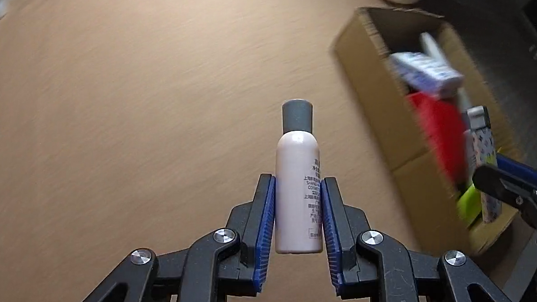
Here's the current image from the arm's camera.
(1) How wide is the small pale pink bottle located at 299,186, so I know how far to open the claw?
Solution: approx. 0.019 meters
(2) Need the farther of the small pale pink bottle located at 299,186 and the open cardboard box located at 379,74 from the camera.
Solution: the open cardboard box
